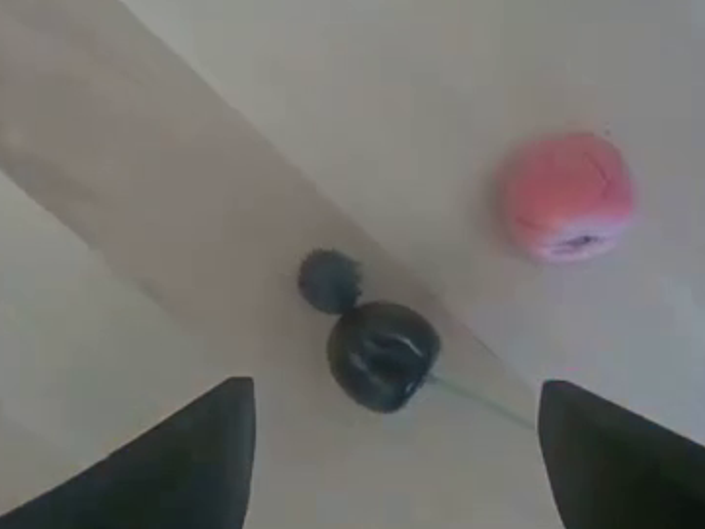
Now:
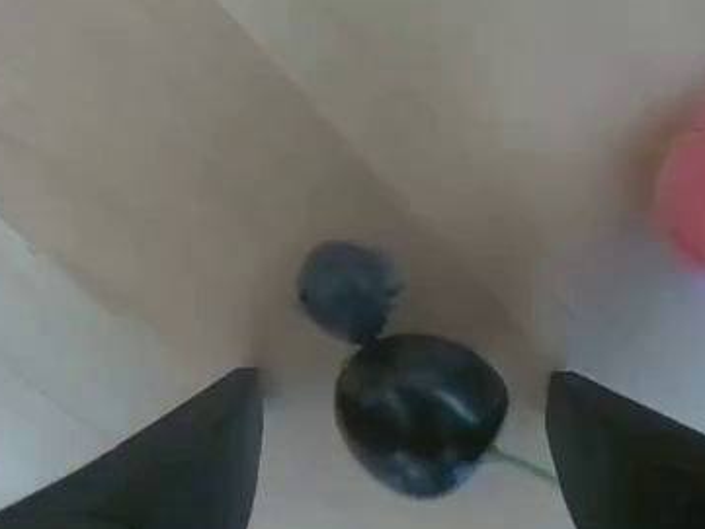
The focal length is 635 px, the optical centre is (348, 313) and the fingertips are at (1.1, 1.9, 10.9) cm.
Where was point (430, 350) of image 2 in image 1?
[391, 312]
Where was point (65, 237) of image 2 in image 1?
[140, 259]
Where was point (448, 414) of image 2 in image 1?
[406, 351]
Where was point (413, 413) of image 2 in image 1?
[383, 352]
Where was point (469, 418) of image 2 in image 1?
[418, 353]
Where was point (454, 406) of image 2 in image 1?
[409, 346]
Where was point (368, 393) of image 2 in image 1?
[350, 344]
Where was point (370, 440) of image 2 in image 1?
[352, 374]
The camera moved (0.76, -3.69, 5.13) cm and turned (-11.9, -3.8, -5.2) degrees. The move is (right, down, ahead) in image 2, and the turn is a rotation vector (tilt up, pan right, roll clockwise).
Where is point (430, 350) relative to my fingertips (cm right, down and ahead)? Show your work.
Same point in image 1: (391, 312)
Lens distortion: small
With the camera's turn undone = (391, 312) rotated by (11.9, 3.8, 5.2) degrees = (441, 184)
Parallax in y = 184 − 350 = -166 px
Pixels from centre = 184 − 313 = -129 px
Depth = (focal length × move down − pixels from centre × move ahead) / parallax = (635 × (-3.69) − (-129) × 5.13) / (-166) = (-2343.15 − (-661.77)) / (-166) = -1681.38 / (-166) = 10.1 cm
Right of the camera = (x − centre x) × depth / focal length = (430 − 348) × 10.1 / 635 = 1.3 cm
Down from the camera = (y − centre y) × depth / focal length = (350 − 313) × 10.1 / 635 = 0.6 cm
Offset = (right, down, depth) − fingertips = (1.3, 0.6, 10.1) − (1.1, 1.9, 10.9) = (0.2, -1.3, -0.8) cm
Would the fingertips close on that exact spot? maybe
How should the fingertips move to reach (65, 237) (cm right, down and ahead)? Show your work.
Same point in image 1: (140, 259)
Lens distortion: small
With the camera's turn undone = (140, 259) rotated by (11.9, 3.8, 5.2) degrees = (190, 107)
Parallax in y = 107 − 237 = -130 px
Pixels from centre = 107 − 313 = -206 px
Depth = (focal length × move down − pixels from centre × move ahead) / parallax = (635 × (-3.69) − (-206) × 5.13) / (-130) = (-2343.15 − (-1056.78)) / (-130) = -1286.37 / (-130) = 9.9 cm
Right of the camera = (x − centre x) × depth / focal length = (65 − 348) × 9.9 / 635 = -4.4 cm
Down from the camera = (y − centre y) × depth / focal length = (237 − 313) × 9.9 / 635 = -1.2 cm
Offset = (right, down, depth) − fingertips = (-4.4, -1.2, 9.9) − (1.1, 1.9, 10.9) = (-5.5, -3.1, -1.0) cm
Would the fingertips close on that exact spot? no
